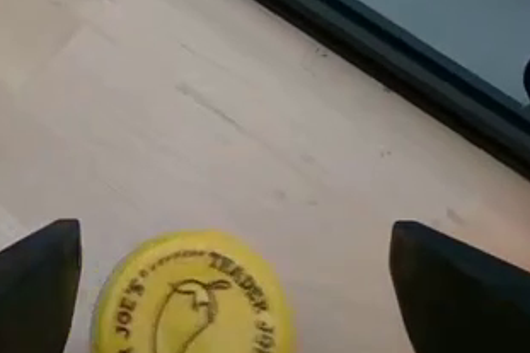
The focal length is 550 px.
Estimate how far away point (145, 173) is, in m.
0.252
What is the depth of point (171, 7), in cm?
28.1
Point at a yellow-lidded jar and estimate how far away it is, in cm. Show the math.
Pixel: (190, 336)
Endpoints: (91, 337), (293, 337)
Apparent span = 293 - 91 = 202 px
Physical span ~ 4.8 cm
Depth = focal length * physical span / apparent span = 550 * 4.8 / 202 = 13.1 cm
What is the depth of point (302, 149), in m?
0.260
